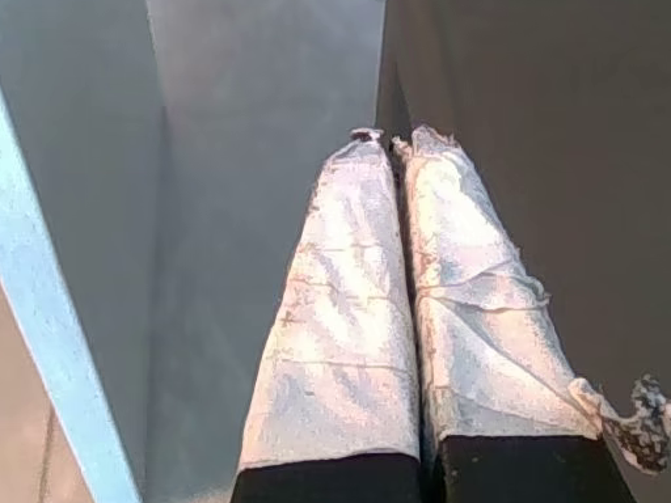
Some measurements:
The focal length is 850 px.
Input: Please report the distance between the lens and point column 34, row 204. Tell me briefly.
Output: In this image, the depth of point column 34, row 204 is roughly 51 centimetres.
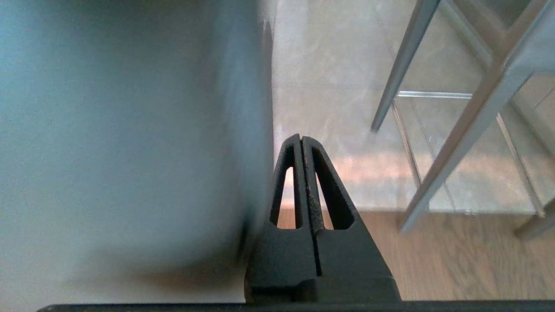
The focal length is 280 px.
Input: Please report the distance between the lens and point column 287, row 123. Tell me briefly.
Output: In this image, the depth of point column 287, row 123 is roughly 111 centimetres.
